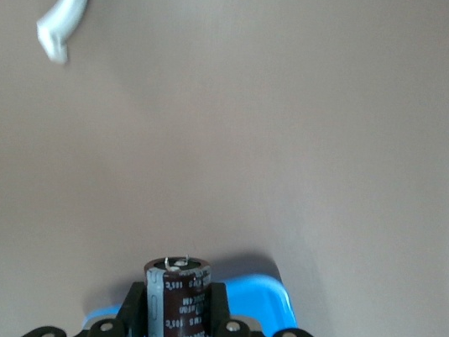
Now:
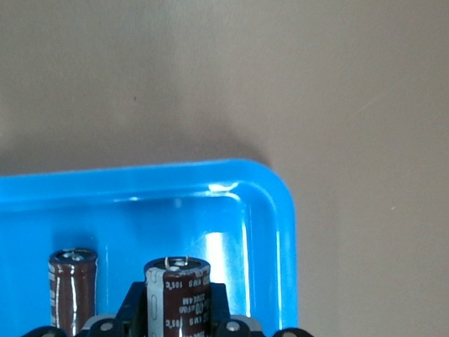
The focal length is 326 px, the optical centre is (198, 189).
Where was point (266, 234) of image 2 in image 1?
[277, 303]
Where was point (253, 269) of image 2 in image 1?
[276, 315]
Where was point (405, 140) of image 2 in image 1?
[352, 236]
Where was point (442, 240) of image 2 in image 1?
[388, 282]
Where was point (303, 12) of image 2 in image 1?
[275, 186]
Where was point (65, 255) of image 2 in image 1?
hidden
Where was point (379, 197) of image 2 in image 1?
[343, 268]
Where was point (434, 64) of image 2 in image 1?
[361, 194]
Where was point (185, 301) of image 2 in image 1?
moved
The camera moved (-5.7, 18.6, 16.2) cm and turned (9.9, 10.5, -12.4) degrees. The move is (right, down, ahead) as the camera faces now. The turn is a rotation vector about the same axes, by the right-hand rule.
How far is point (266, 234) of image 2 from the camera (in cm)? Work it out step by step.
Same point in image 1: (277, 303)
Lens distortion: small
With the camera's turn undone = (277, 303) rotated by (-9.9, -10.5, 12.4) degrees = (186, 377)
Disparity in y = 377 - 234 = 143 px
Pixels from centre = 377 - 189 = 188 px
Depth = (focal length * move down - pixels from centre * move ahead) / disparity = (326 * 18.6 - 188 * 16.2) / 143 = (6063.6 - 3045.6) / 143 = 3018 / 143 = 21.1 cm
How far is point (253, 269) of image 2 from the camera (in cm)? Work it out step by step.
Same point in image 1: (276, 315)
Lens distortion: small
With the camera's turn undone = (276, 315) rotated by (-9.9, -10.5, 12.4) degrees = (182, 390)
Disparity in y = 390 - 269 = 121 px
Pixels from centre = 390 - 189 = 201 px
Depth = (focal length * move down - pixels from centre * move ahead) / disparity = (326 * 18.6 - 201 * 16.2) / 121 = (6063.6 - 3256.2) / 121 = 2807.4 / 121 = 23.2 cm
